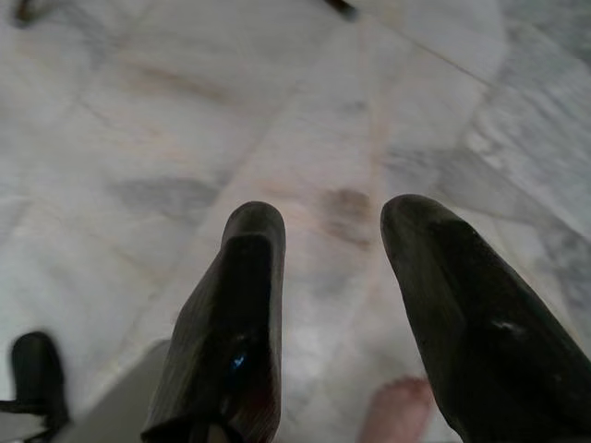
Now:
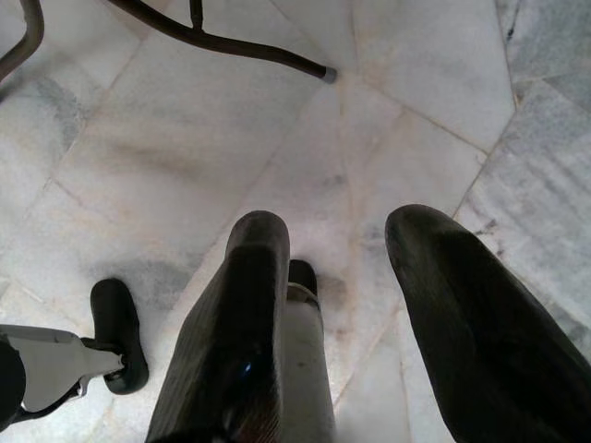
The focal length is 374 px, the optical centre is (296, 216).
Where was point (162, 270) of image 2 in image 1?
[191, 187]
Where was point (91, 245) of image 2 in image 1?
[119, 164]
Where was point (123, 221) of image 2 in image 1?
[151, 140]
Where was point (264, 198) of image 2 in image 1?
[290, 121]
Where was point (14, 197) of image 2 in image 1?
[38, 118]
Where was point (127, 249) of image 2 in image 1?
[156, 167]
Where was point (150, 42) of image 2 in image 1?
out of view
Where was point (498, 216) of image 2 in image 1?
[500, 139]
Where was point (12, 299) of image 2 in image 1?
[33, 217]
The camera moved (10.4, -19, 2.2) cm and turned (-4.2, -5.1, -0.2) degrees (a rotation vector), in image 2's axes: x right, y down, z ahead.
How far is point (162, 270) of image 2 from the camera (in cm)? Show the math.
Same point in image 1: (191, 187)
Lens distortion: small
With the camera's turn undone = (191, 187) rotated by (4.2, 5.1, 0.2) degrees = (226, 160)
Shift in y = 160 − 270 = -110 px
Pixels from centre = 160 − 216 = -56 px
Depth = (focal length × move down − pixels from centre × move ahead) ÷ shift = (374 × (-19) − (-56) × 2.2) ÷ (-110) = (-7106 − (-123.2)) ÷ (-110) = -6982.8 ÷ (-110) = 63.5 cm
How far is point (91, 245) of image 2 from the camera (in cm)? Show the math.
Same point in image 1: (119, 164)
Lens distortion: small
With the camera's turn undone = (119, 164) rotated by (4.2, 5.1, 0.2) degrees = (156, 138)
Shift in y = 138 − 245 = -107 px
Pixels from centre = 138 − 216 = -78 px
Depth = (focal length × move down − pixels from centre × move ahead) ÷ shift = (374 × (-19) − (-78) × 2.2) ÷ (-107) = (-7106 − (-171.6)) ÷ (-107) = -6934.4 ÷ (-107) = 64.8 cm
